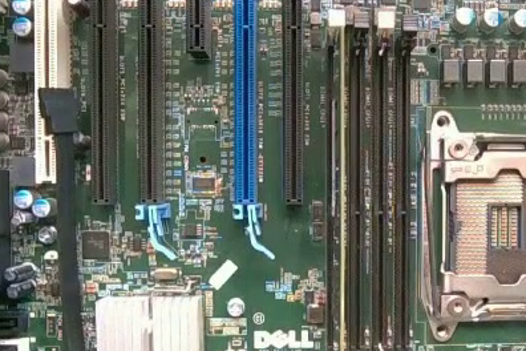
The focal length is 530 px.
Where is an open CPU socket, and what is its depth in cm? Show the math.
Position in the image: (504, 218)
Endpoints: (504, 134), (504, 321)
Size in the image = 321 − 134 = 187 px
Physical size ≈ 8.4 cm
Distance = focal length × physical size / size in the image = 530 × 8.4 / 187 = 23.8 cm
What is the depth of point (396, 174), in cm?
23.3
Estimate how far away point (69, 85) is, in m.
0.226
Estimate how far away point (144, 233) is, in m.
0.232
